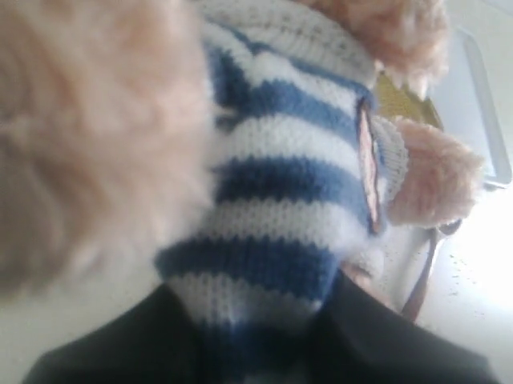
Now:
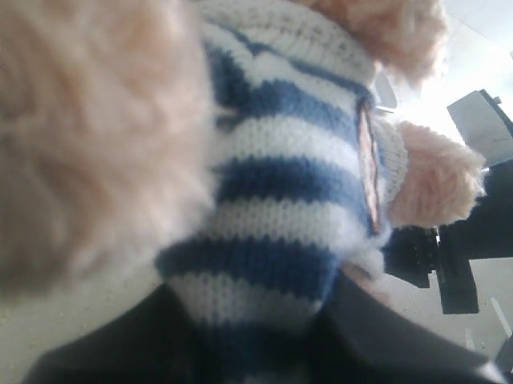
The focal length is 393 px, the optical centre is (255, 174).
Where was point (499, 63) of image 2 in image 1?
out of view
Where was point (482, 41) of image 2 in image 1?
out of view
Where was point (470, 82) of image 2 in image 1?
out of view
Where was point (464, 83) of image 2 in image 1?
out of view
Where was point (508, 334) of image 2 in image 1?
out of view
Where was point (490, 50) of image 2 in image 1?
out of view
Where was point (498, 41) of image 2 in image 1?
out of view
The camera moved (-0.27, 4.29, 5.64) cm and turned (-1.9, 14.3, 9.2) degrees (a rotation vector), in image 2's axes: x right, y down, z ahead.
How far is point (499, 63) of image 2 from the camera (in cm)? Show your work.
Match in image 1: out of view, so can't triangulate
Depth by eye ≈ 141.7 cm
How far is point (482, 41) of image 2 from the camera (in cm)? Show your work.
Match in image 1: out of view, so can't triangulate
Depth by eye ≈ 137.4 cm
